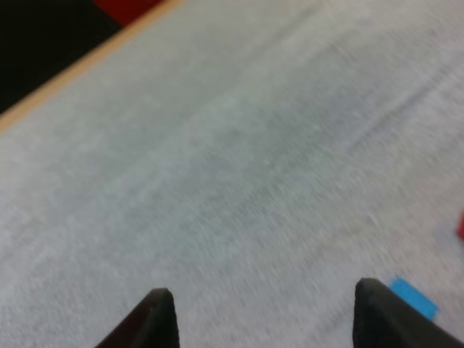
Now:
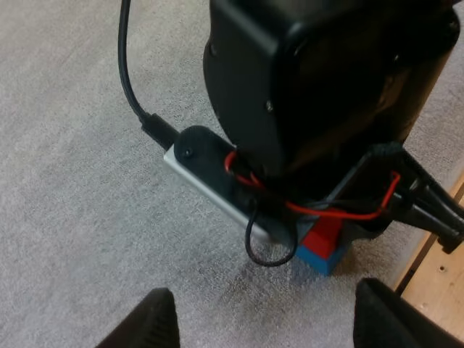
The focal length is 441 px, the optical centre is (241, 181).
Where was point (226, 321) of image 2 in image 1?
out of view
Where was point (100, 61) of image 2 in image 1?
[191, 115]
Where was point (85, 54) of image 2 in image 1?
[179, 108]
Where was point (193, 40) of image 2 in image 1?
[280, 102]
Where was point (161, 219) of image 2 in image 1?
[235, 275]
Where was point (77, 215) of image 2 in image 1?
[155, 261]
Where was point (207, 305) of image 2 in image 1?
out of view
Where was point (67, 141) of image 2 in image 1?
[154, 188]
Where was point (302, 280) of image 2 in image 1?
out of view
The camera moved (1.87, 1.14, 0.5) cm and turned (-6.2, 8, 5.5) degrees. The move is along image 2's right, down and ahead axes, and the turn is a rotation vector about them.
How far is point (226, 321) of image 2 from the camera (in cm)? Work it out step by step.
Same point in image 1: out of view, so can't triangulate
Depth ≈ 38.3 cm
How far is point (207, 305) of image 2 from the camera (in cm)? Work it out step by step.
Same point in image 1: out of view, so can't triangulate
Depth ≈ 39.2 cm
